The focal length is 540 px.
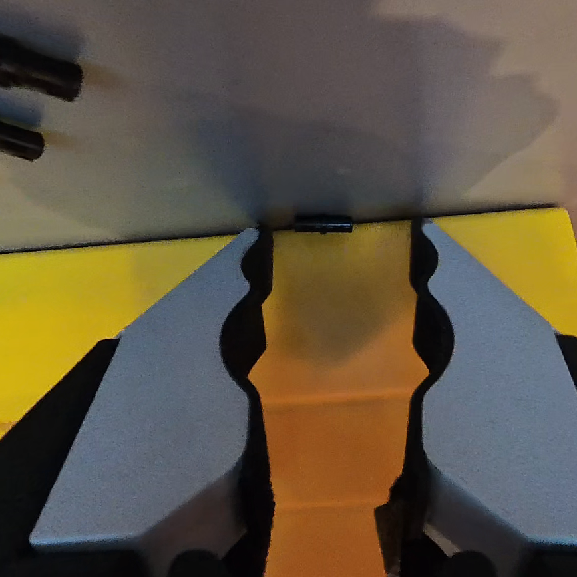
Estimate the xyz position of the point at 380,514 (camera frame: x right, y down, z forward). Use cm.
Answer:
(2.2, 5.2, 12.4)

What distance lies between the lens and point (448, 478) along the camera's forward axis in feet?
0.224

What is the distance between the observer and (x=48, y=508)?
7.1 centimetres

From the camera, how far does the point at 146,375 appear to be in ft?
0.295

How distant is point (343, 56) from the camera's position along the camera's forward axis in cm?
7.2

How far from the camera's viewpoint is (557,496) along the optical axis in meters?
0.065

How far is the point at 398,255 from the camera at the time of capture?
0.474 feet

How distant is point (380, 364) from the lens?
0.457 ft

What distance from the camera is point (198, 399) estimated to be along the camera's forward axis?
8.4 centimetres

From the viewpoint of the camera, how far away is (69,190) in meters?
0.120
